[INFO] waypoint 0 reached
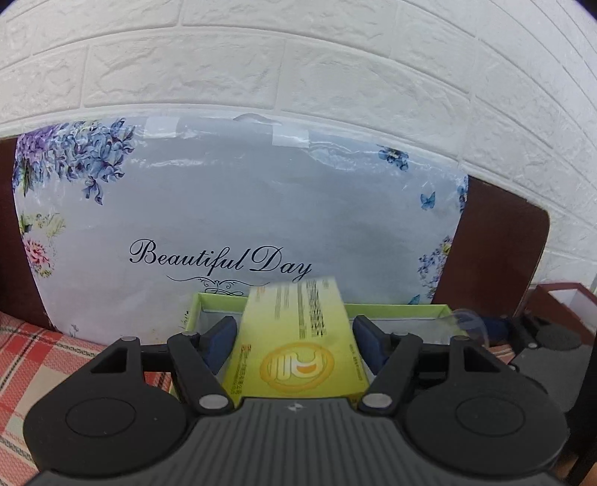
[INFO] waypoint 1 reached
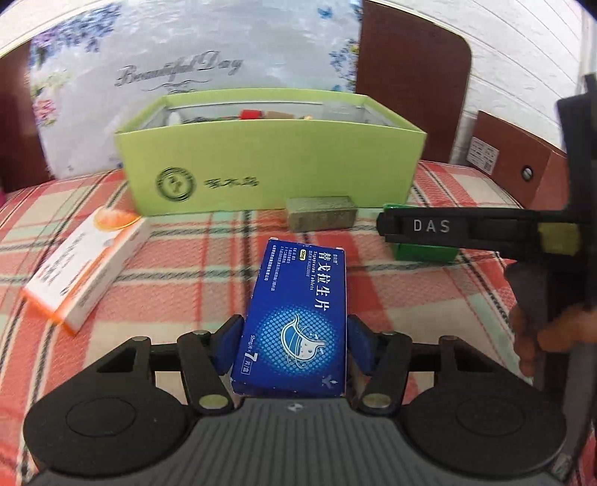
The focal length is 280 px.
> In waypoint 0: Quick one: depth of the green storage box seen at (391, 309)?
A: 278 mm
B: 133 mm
A
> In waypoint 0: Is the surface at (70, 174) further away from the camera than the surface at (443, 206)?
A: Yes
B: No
B
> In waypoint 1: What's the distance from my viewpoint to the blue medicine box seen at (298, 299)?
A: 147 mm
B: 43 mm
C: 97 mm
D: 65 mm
A
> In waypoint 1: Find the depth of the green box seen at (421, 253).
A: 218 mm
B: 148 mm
A
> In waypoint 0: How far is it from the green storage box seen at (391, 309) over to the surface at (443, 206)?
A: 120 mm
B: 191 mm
A
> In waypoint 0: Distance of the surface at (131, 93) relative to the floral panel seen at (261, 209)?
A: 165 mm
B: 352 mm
A
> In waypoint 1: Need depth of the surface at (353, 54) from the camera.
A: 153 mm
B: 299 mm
B
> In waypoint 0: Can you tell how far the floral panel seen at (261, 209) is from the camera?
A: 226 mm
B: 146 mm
A
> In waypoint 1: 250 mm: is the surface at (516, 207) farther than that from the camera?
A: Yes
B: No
A
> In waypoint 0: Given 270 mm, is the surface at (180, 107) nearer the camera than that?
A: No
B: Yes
B
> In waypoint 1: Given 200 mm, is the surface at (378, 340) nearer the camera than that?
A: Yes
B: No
A
